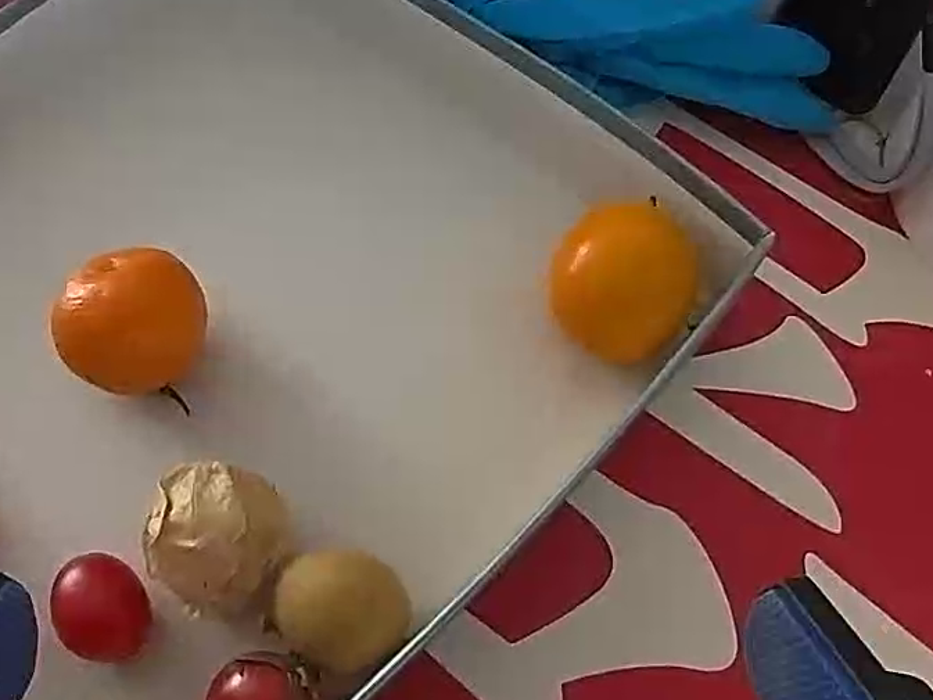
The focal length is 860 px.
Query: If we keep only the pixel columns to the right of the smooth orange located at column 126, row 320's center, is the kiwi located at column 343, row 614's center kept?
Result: yes
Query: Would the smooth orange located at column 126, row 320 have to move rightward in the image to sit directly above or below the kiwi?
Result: yes
